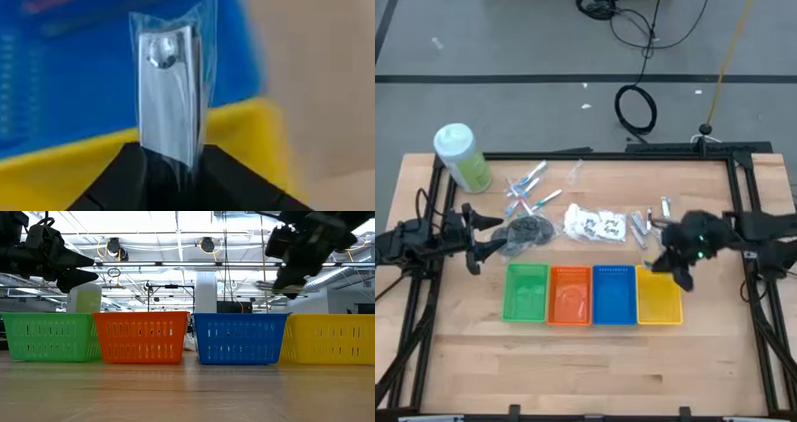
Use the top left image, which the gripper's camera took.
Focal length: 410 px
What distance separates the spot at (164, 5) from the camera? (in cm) 25.8
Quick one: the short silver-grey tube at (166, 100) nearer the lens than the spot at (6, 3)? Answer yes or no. Yes.
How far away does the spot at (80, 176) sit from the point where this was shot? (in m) 0.193
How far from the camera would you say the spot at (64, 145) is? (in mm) 179
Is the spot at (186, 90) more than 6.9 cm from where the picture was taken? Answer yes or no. Yes.
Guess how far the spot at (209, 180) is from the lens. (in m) 0.087
